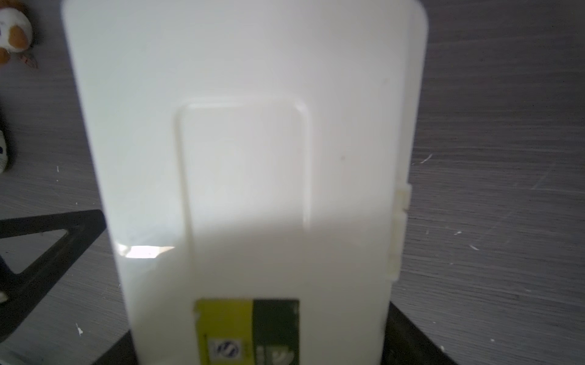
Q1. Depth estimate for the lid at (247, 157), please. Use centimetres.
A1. Roughly 5 centimetres.

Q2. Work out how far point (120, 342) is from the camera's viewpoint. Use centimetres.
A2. Roughly 7 centimetres.

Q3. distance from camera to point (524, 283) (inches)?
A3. Roughly 7 inches.

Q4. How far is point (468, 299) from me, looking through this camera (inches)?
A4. Roughly 8 inches.

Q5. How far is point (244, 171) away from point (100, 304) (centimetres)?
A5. Roughly 42 centimetres.

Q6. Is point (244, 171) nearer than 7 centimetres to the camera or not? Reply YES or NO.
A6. YES.

